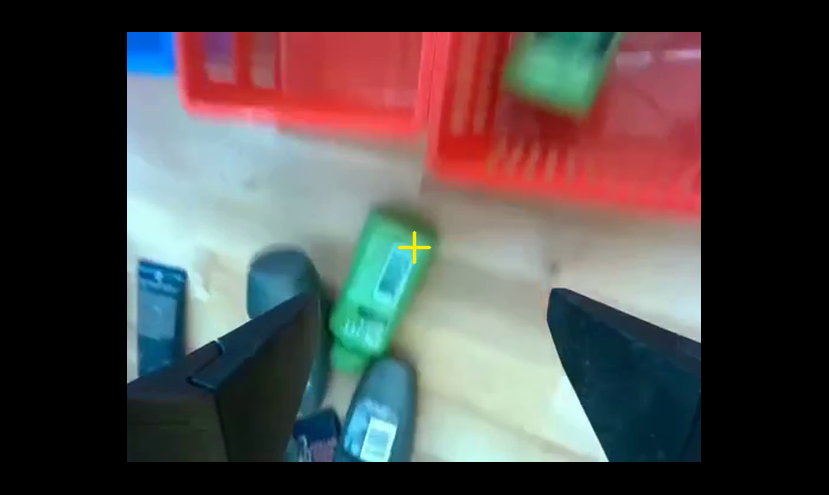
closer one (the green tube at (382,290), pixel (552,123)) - pixel (552,123)
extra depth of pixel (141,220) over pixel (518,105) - 10.2 centimetres
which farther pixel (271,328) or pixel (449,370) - pixel (449,370)
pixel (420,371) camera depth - 23.3 centimetres
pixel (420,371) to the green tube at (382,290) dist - 6.3 centimetres
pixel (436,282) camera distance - 21.3 centimetres
